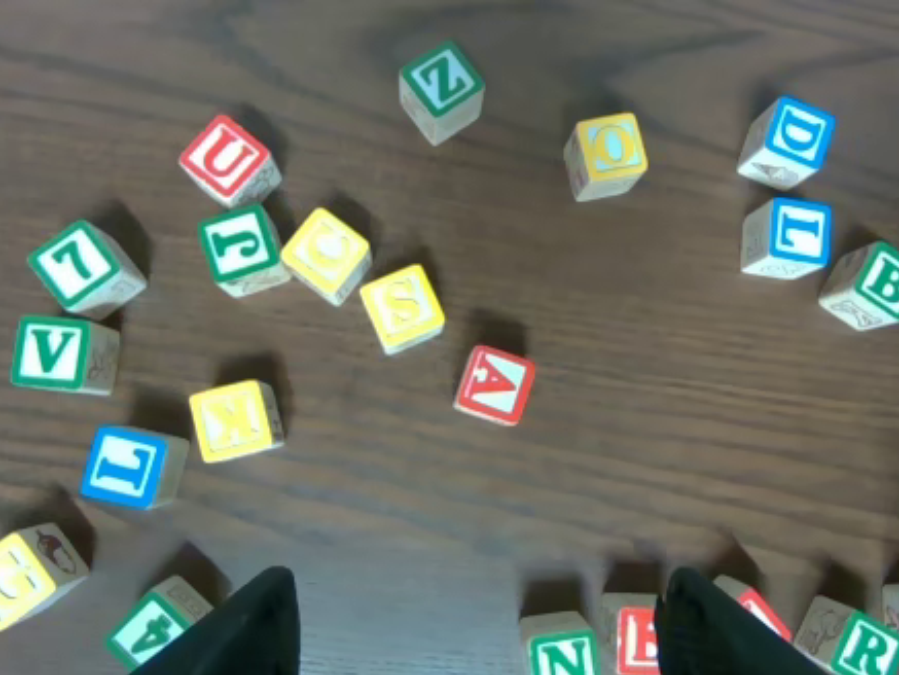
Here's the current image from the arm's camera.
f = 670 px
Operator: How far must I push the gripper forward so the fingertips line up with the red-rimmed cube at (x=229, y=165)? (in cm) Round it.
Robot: 24 centimeters
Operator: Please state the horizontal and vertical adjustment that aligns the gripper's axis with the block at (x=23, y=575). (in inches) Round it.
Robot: 7 inches left, 5 inches down
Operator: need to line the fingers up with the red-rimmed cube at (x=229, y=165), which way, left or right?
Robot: left
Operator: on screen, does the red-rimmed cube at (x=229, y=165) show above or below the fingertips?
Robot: above
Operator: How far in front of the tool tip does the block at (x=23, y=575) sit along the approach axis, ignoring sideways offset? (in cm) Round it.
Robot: 14 centimeters
